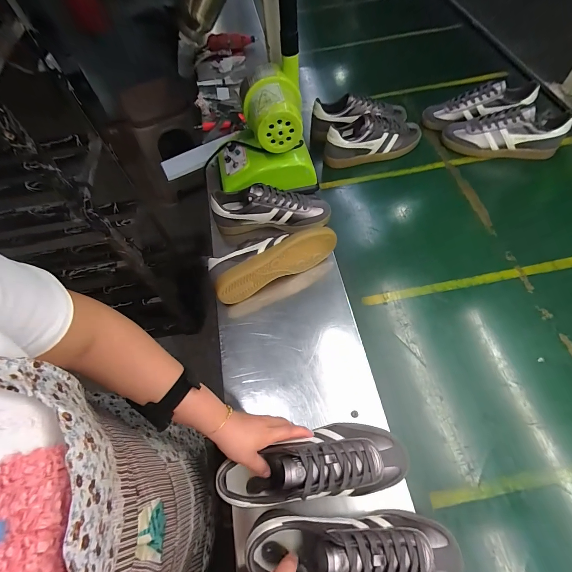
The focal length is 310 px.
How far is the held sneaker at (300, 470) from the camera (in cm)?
44.5
